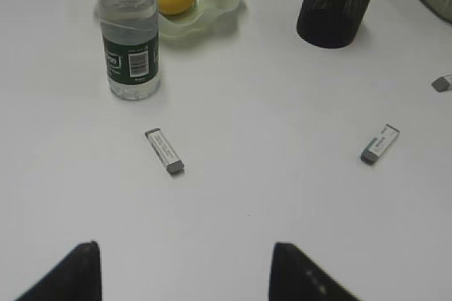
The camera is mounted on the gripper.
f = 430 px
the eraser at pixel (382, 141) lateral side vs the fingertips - right
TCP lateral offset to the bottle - left 49 mm
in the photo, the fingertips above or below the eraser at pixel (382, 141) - below
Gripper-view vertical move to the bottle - up
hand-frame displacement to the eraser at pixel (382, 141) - right 208 mm; down 69 mm; forward 319 mm
